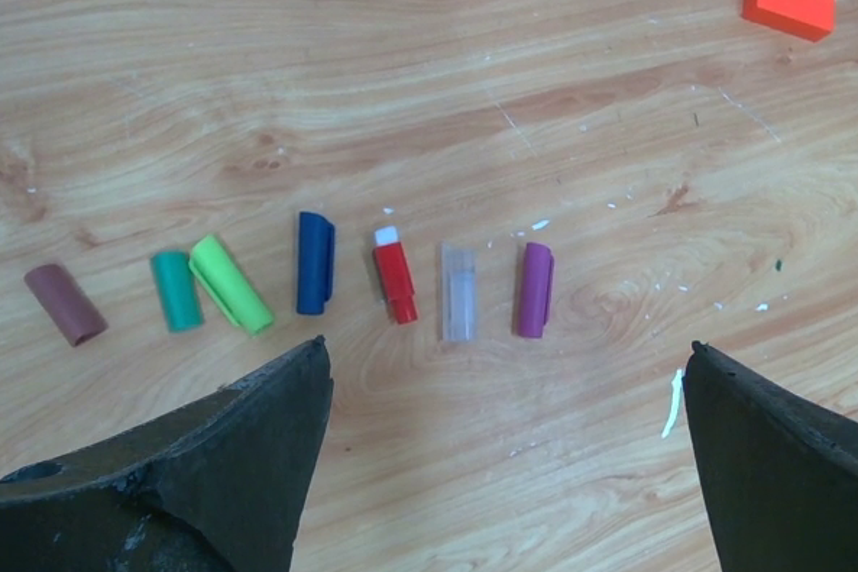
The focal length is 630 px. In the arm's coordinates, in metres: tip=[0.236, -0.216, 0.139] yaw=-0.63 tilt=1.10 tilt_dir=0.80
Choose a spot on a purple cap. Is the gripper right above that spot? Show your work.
Purple cap: at (540, 259)
Going straight down, the gripper lands at: (430, 377)
Error right in the image ≈ 0.046 m
Error up in the image ≈ 0.053 m
Image right, in the arm's axes = (cos(yaw), sin(yaw)) = (cos(-0.63), sin(-0.63)) = (0.808, -0.589)
Image up, in the arm's axes = (-sin(yaw), cos(yaw)) = (0.589, 0.808)
Move = error right * image right + error up * image up = 0.046 * (0.808, -0.589) + 0.053 * (0.589, 0.808) = (0.068, 0.016) m
New position = tip + move = (0.236, -0.216) + (0.068, 0.016) = (0.304, -0.200) m
Distance to move = sqrt(0.068^2 + 0.016^2) = 0.070 m
Lined up (within 0.02 m)? 0.070 >= 0.02, so no
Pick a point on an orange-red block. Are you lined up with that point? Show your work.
Orange-red block: at (786, 3)
Going straight down, the gripper lands at: (430, 377)
Error right in the image ≈ 0.182 m
Error up in the image ≈ 0.203 m
Image right, in the arm's axes = (cos(yaw), sin(yaw)) = (cos(-0.63), sin(-0.63)) = (0.808, -0.589)
Image up, in the arm's axes = (-sin(yaw), cos(yaw)) = (0.589, 0.808)
Move = error right * image right + error up * image up = 0.182 * (0.808, -0.589) + 0.203 * (0.589, 0.808) = (0.267, 0.057) m
New position = tip + move = (0.236, -0.216) + (0.267, 0.057) = (0.503, -0.159) m
Distance to move = sqrt(0.267^2 + 0.057^2) = 0.273 m
Lined up (within 0.02 m)? 0.273 >= 0.02, so no
